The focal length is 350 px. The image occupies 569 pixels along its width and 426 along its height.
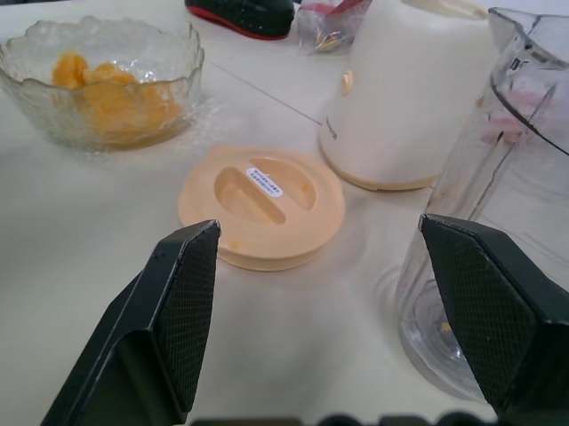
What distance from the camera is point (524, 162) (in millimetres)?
118

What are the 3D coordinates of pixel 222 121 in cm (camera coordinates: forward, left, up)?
(38.9, 6.6, 10.4)

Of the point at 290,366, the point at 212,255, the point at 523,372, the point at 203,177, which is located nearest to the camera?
the point at 523,372

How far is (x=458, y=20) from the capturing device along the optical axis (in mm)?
257

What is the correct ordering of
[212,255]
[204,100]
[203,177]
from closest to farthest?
[212,255] < [203,177] < [204,100]

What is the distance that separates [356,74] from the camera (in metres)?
0.302

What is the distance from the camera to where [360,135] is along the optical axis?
12.47 inches

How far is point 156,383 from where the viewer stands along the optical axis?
6.2cm

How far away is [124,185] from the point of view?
0.291 m

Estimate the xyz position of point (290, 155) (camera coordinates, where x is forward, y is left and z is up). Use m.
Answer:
(0.327, -0.008, 0.055)

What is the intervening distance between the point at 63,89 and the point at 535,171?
0.300 m

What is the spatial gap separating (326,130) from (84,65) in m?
0.271

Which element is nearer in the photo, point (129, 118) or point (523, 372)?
point (523, 372)

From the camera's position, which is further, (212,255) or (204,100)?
(204,100)

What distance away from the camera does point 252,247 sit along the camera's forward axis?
0.248 metres

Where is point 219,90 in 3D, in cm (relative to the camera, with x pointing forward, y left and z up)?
(43.9, 7.9, 15.5)

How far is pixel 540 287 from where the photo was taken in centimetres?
6.2

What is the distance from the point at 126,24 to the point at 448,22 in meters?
0.327

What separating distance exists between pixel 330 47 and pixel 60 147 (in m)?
0.458

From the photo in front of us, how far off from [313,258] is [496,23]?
178 millimetres

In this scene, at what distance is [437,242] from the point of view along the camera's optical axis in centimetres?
9.5

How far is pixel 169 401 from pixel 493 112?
0.139 metres

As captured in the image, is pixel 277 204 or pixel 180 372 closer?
pixel 180 372
